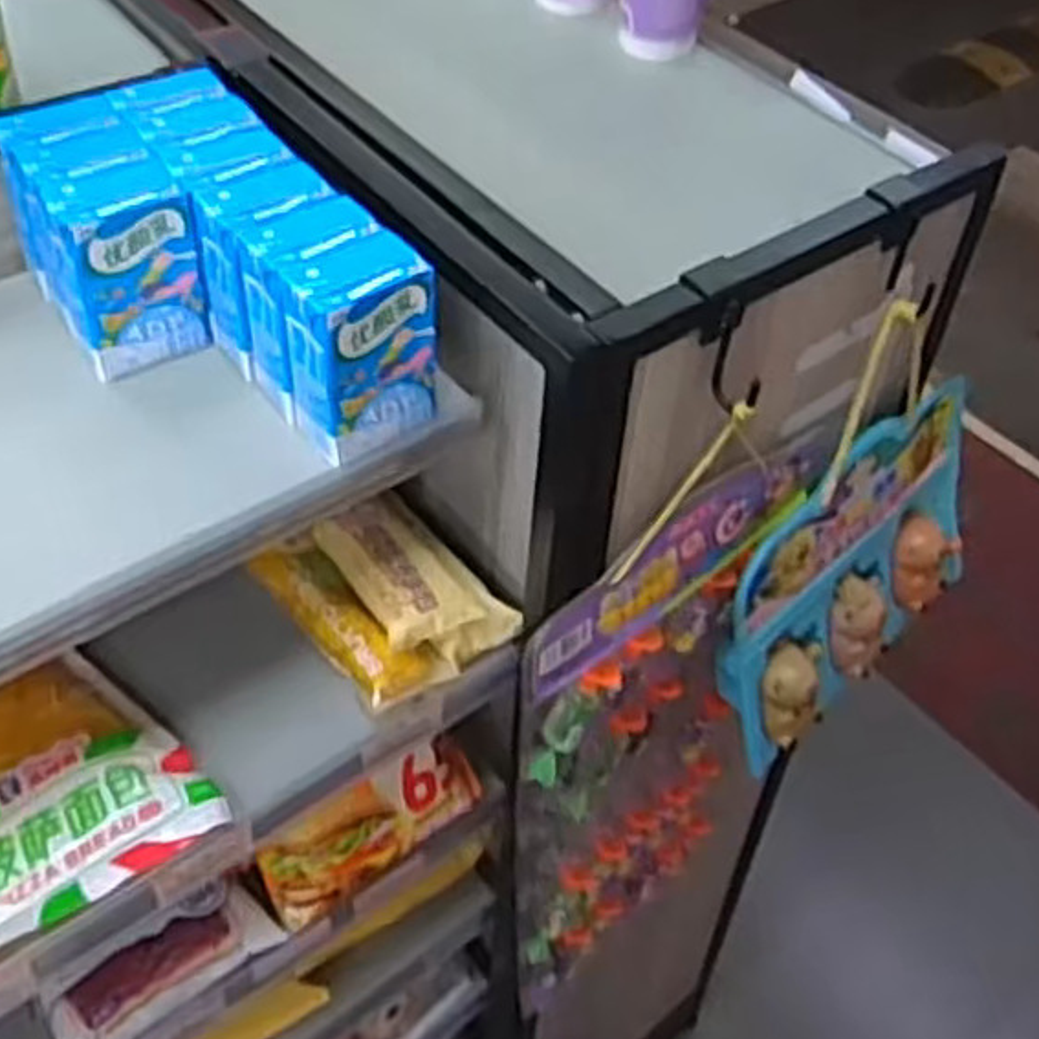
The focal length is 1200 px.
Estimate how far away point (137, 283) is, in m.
0.643
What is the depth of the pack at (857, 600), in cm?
86.0
